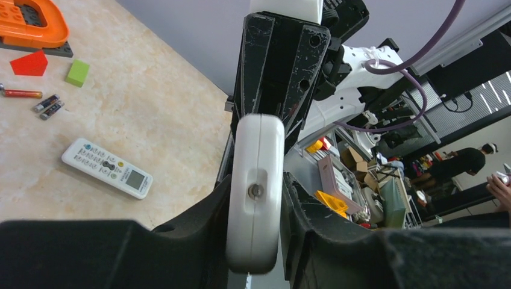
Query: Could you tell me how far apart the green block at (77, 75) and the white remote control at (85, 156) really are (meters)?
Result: 0.170 m
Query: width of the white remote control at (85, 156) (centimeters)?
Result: Close to 4.5 cm.
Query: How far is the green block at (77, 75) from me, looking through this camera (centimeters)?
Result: Roughly 45.6 cm.
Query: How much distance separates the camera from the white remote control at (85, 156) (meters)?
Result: It's 0.386 m away.
